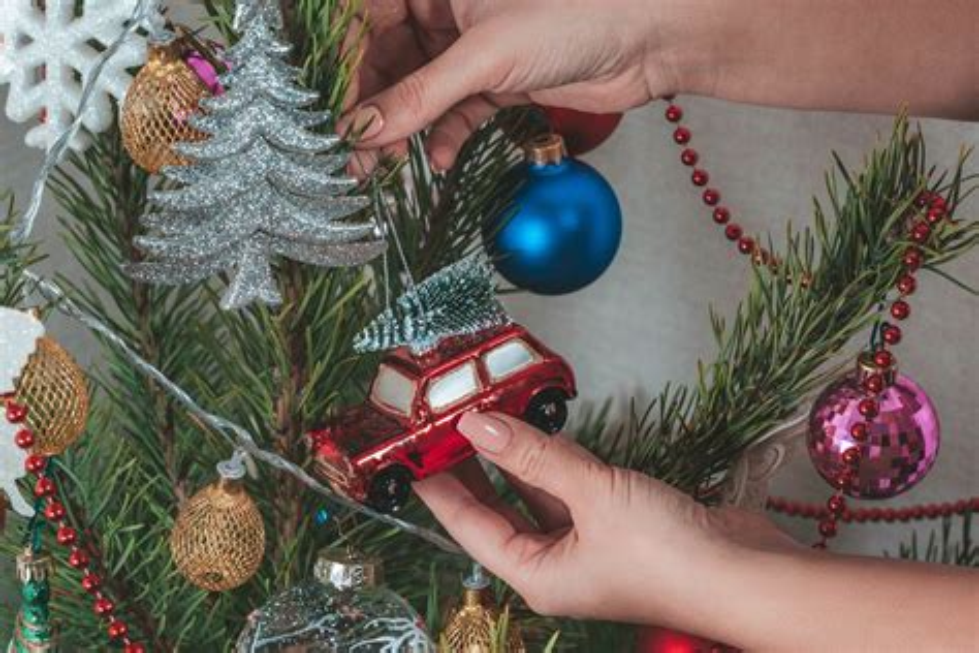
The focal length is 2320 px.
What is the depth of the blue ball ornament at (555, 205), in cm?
117.2
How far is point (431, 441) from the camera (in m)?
1.03
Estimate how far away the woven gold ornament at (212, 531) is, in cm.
101.7
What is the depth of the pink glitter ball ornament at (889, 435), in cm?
114.8
